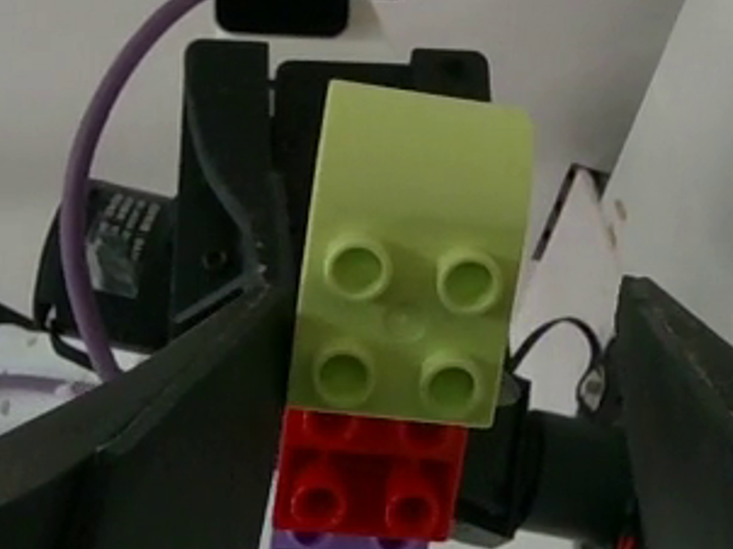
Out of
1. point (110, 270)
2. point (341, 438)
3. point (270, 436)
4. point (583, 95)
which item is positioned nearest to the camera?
point (270, 436)

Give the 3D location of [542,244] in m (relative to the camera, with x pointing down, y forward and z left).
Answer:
(-0.026, 0.799, -0.148)

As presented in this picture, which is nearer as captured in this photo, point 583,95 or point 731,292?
point 731,292

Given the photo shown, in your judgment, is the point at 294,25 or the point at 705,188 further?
the point at 705,188

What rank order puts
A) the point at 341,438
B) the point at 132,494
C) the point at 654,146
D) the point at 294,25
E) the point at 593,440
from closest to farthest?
the point at 132,494 < the point at 341,438 < the point at 294,25 < the point at 593,440 < the point at 654,146

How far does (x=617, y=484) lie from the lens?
483mm

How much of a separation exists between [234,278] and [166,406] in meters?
0.152

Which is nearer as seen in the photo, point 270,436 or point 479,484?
point 270,436

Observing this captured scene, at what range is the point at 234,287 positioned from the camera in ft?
0.786

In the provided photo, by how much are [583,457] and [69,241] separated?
0.917ft

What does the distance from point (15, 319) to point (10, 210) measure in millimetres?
257

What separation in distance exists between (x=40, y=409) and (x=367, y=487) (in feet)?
1.205

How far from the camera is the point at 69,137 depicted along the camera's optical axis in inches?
29.21

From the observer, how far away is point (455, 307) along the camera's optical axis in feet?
0.455

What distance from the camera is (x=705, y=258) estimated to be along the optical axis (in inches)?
19.61

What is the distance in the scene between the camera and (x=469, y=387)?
14.7 cm

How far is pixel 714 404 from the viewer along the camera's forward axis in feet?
0.296

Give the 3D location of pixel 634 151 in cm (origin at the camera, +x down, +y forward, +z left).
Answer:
(-8.5, 64.6, -18.6)

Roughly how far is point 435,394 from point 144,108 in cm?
62.2

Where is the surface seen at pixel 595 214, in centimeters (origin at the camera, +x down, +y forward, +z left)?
(-4.3, 68.4, -16.7)

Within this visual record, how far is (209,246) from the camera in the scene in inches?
9.99

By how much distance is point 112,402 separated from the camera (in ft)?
0.333

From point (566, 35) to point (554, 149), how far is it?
96 mm
